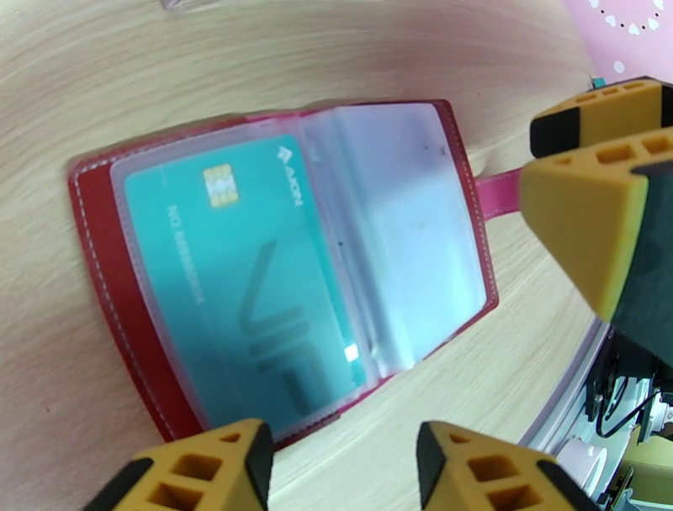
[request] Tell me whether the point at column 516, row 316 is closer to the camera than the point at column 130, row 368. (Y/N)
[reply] N
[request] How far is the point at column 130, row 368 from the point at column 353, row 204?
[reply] I'd say 9 cm.
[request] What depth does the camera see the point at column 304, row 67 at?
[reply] It's 12 cm away.
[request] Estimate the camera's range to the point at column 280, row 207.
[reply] Estimated at 10 cm.
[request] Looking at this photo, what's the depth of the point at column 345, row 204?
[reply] About 12 cm from the camera.
